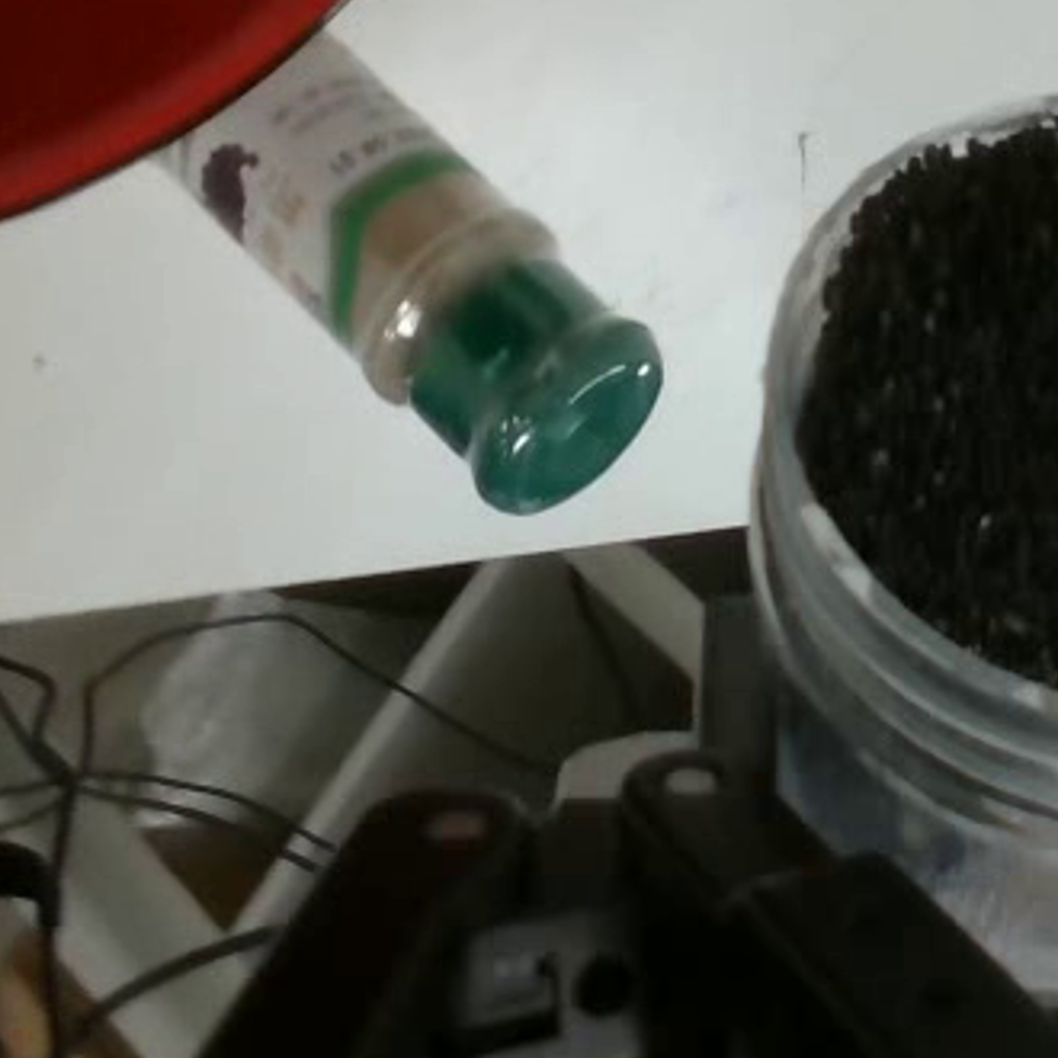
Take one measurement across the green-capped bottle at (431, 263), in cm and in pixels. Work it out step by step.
Actual span: about 3.4 cm
Edge pixels: (346, 349), (498, 197)
Span in the image = sqrt((498 - 346)^2 + (349 - 197)^2) = 215 px
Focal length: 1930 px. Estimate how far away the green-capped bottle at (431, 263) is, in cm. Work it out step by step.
Depth = focal length * actual span / span in the image = 1930 * 3.4 / 215 = 30.5 cm
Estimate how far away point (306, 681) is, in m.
1.584
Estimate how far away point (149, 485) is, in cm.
40.9
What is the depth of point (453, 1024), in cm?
13.1
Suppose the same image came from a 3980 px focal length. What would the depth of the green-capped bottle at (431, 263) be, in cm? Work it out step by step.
Depth = focal length * actual span / span in the image = 3980 * 3.4 / 215 = 62.9 cm
